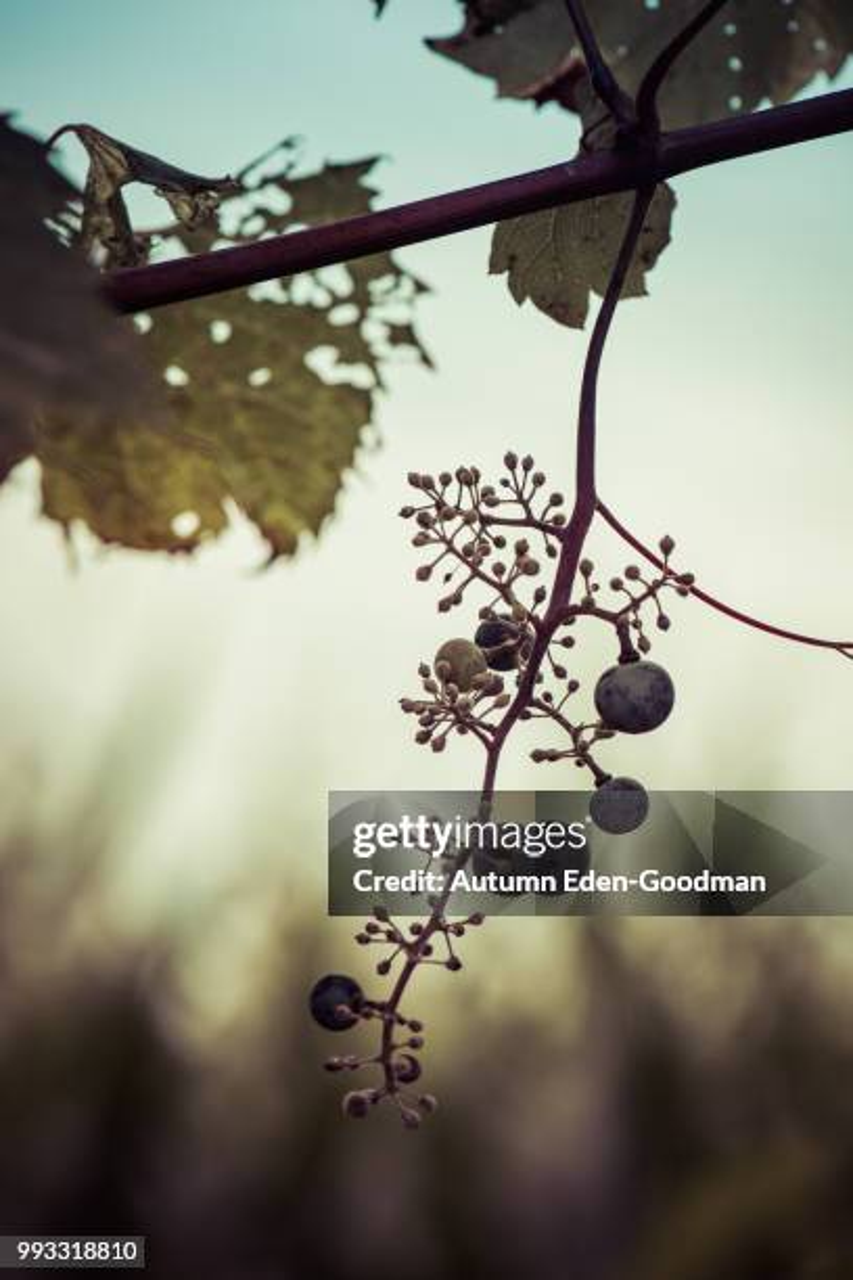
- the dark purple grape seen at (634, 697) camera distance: 30.4 centimetres.
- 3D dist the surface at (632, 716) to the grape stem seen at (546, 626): 2.1 centimetres.
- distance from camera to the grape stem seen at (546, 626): 29.7 centimetres.
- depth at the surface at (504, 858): 30.5 centimetres.
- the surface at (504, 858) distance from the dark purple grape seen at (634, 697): 3.4 centimetres.
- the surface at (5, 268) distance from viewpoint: 20.2 centimetres.
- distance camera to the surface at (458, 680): 31.7 centimetres.
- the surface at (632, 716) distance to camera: 30.3 centimetres.
